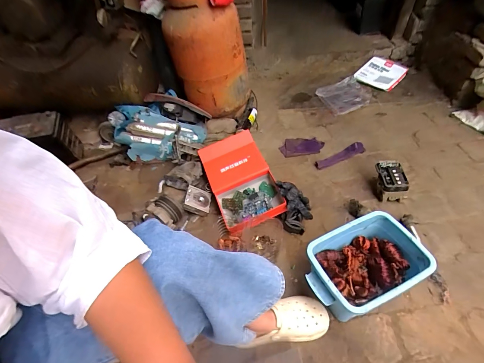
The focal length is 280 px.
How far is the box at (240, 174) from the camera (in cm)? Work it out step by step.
Edge pixels: (223, 139), (260, 223)
Physical span ≈ 32.5 cm
Span in the image = √((260 − 223)² + (223 − 139)²) = 92 px
Depth = focal length × physical span ÷ span in the image = 280 × 32.5 ÷ 92 = 98.9 cm
